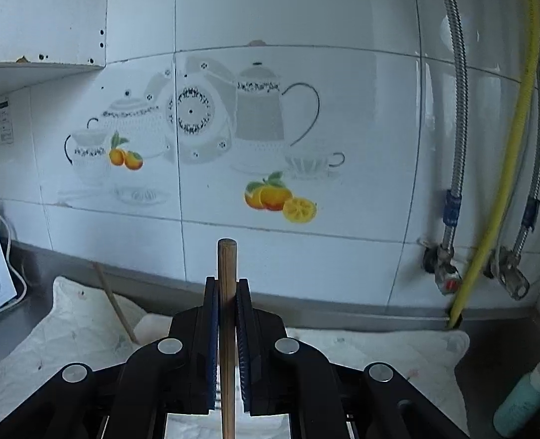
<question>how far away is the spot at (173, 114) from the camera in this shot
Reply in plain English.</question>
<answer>The spot at (173, 114) is at a depth of 39.8 cm.</answer>
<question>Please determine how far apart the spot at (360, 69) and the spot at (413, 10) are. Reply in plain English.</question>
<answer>A string stretched from the spot at (360, 69) to the spot at (413, 10) would measure 12.0 cm.</answer>
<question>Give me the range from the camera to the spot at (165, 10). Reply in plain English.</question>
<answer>The spot at (165, 10) lies at roughly 34.2 cm from the camera.</answer>
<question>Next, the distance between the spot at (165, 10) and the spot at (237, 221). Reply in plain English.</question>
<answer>Taking depth into account, the spot at (165, 10) and the spot at (237, 221) are 33.0 cm apart.</answer>
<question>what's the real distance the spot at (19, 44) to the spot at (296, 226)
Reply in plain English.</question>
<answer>The vector from the spot at (19, 44) to the spot at (296, 226) has a length of 43.4 cm.</answer>
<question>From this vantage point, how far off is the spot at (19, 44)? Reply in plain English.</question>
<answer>Looking through the camera, the spot at (19, 44) is about 21.6 cm away.</answer>
